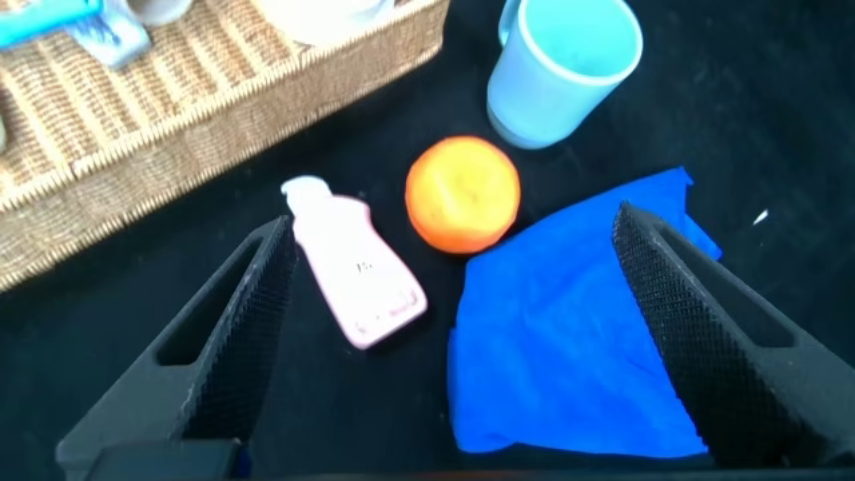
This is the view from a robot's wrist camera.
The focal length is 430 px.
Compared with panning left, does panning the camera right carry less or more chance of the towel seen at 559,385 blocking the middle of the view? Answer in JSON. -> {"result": "more"}
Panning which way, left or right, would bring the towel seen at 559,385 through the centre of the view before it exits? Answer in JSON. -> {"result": "right"}
